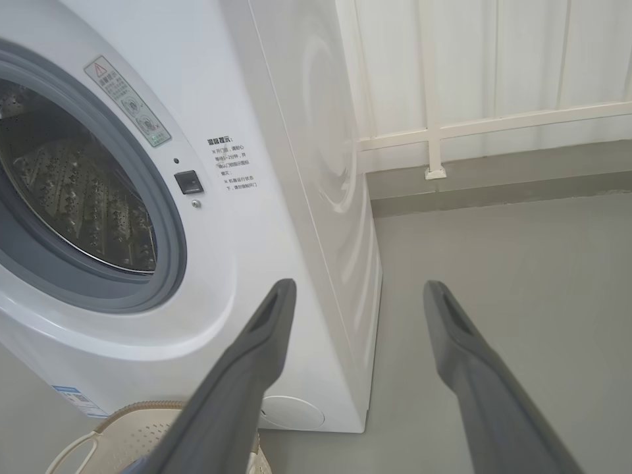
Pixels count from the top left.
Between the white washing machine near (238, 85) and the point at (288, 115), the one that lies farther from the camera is the point at (288, 115).
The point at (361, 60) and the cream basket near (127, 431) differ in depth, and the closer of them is the cream basket near (127, 431).
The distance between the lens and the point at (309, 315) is 14.6 inches.
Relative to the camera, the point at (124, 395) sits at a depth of 23.1 inches.
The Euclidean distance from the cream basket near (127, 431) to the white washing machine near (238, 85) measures 22.6 inches.
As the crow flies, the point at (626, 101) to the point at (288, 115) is 45.9 inches.
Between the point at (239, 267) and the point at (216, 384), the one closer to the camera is the point at (216, 384).
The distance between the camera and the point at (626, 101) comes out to 35.5 inches.
